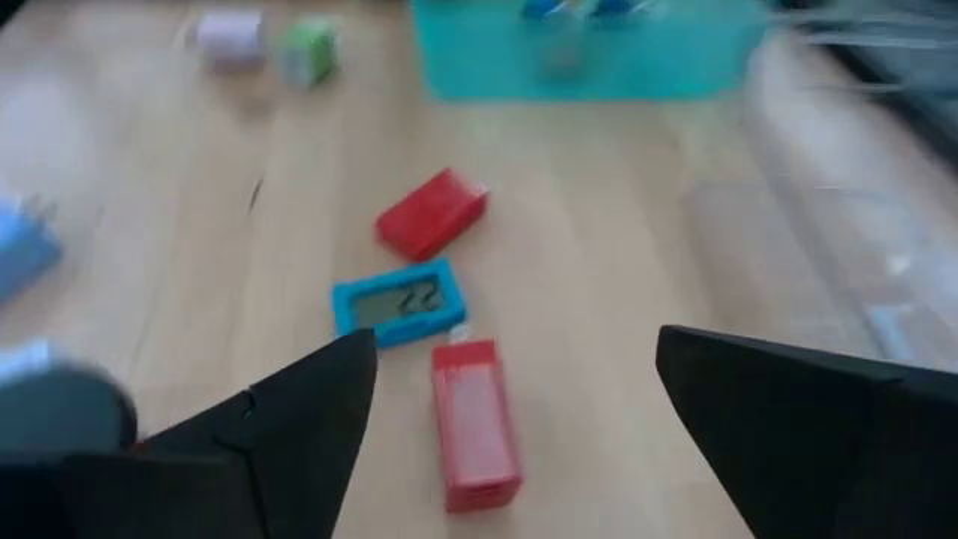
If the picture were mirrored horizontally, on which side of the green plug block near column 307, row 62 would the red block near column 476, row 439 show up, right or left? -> left
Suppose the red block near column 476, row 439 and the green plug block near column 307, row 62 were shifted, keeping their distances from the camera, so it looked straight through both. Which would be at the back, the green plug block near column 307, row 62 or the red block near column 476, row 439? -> the green plug block
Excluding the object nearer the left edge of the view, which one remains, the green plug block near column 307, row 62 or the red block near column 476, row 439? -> the red block
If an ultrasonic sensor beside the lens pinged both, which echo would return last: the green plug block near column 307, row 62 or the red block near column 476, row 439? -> the green plug block
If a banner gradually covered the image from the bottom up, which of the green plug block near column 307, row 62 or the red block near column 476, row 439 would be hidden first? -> the red block
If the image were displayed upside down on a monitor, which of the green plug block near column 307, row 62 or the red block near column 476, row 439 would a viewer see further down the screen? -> the green plug block
